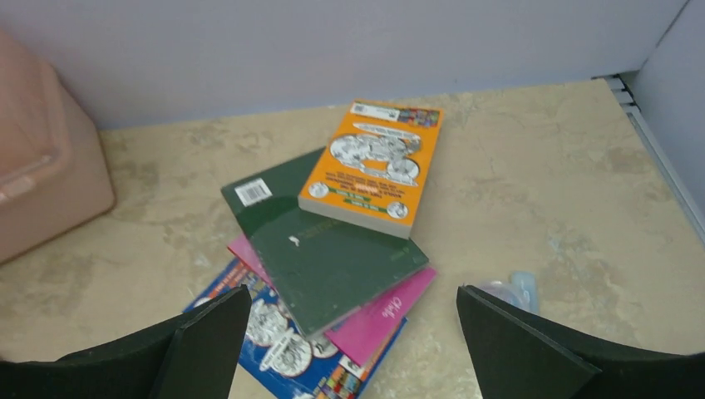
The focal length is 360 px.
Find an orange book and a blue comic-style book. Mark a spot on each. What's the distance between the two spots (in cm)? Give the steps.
Orange book: at (363, 187), depth: about 41.2 cm
Blue comic-style book: at (302, 369), depth: about 33.9 cm
Difference in the image plane: about 18.5 cm
Depth difference = 41.2 - 33.9 = 7.3 cm
Straight-line distance = sqrt(difference in the image plane^2 + depth difference^2) = sqrt(18.5^2 + 7.3^2) = 19.9 cm
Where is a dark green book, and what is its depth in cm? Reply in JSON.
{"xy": [333, 262], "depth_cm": 37.6}
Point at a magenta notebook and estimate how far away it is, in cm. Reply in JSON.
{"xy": [358, 336], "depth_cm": 34.1}
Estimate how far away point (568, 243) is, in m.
0.405
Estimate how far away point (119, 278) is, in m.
0.436
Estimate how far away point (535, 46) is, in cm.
49.3
